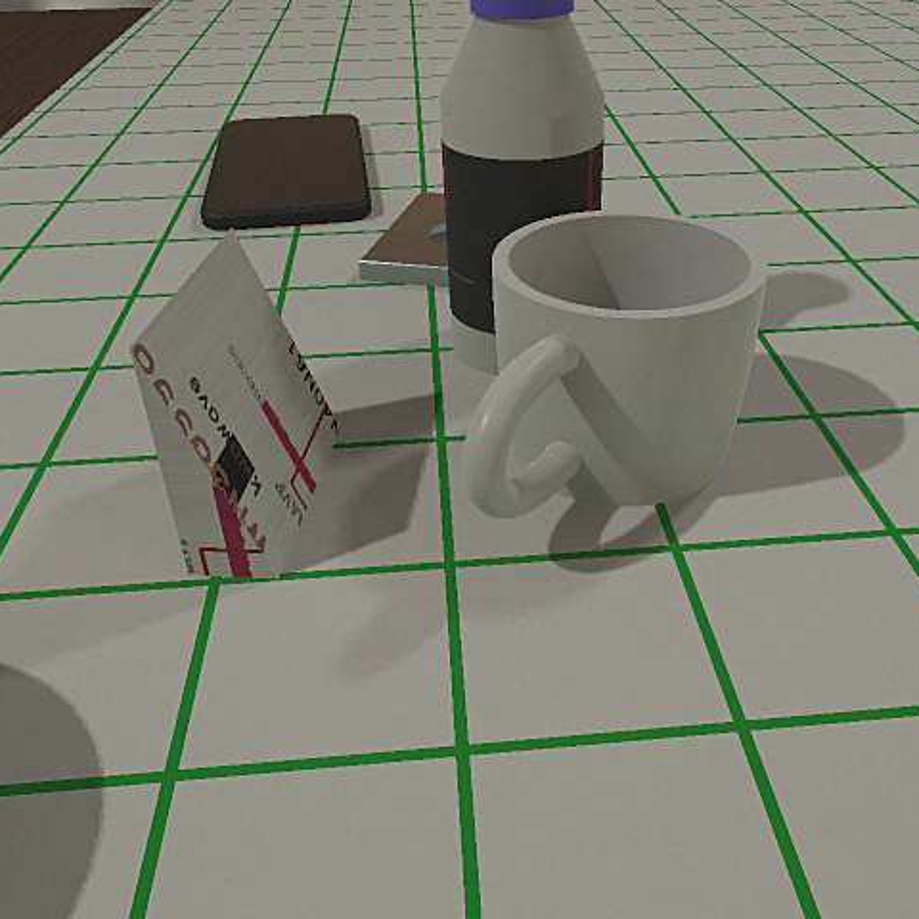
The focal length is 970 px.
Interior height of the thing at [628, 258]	5.2 cm
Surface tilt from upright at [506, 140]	0 degrees
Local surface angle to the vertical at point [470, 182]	0 degrees
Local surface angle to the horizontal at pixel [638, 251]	89 degrees
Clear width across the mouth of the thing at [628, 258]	6.3 cm
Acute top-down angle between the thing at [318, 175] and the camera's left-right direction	83 degrees
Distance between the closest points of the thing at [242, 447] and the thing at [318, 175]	16.8 cm
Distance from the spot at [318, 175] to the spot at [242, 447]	26.8 cm
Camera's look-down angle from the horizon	34 degrees
